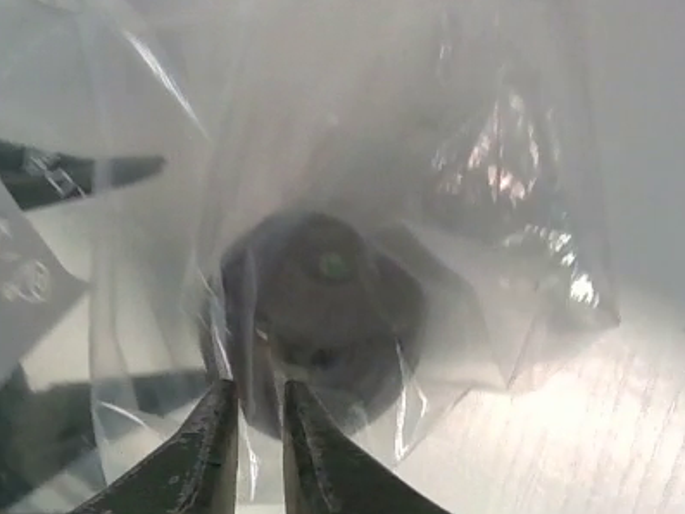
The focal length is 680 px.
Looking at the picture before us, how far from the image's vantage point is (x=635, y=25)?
16.3cm

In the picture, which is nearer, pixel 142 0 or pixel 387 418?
pixel 387 418

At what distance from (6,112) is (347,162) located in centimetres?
16.8

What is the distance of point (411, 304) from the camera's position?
0.202m

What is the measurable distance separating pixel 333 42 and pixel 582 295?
0.099m

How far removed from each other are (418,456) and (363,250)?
0.068m

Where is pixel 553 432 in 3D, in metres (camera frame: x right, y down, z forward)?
(0.058, 0.048, 0.189)

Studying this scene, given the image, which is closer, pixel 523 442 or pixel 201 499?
pixel 201 499

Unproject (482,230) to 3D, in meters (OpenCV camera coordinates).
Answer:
(0.037, -0.007, 0.189)

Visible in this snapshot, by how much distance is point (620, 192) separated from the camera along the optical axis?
0.558ft

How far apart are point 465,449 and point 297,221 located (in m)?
0.086

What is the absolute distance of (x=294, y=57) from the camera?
0.209 m

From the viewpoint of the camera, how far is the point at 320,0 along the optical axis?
0.661 feet

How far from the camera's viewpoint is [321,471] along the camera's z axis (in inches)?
3.56

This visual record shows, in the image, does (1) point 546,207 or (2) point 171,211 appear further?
(2) point 171,211

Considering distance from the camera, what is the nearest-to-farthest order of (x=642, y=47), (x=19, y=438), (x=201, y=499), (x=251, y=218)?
(x=201, y=499) < (x=642, y=47) < (x=19, y=438) < (x=251, y=218)

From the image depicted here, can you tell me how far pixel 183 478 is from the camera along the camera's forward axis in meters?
0.085

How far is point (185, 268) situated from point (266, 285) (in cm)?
5.7

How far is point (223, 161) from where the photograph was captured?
232 millimetres

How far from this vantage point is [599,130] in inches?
6.69

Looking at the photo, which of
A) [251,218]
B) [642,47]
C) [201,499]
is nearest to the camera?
[201,499]

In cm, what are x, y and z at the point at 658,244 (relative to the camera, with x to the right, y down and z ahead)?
(7.4, -0.3, 16.8)
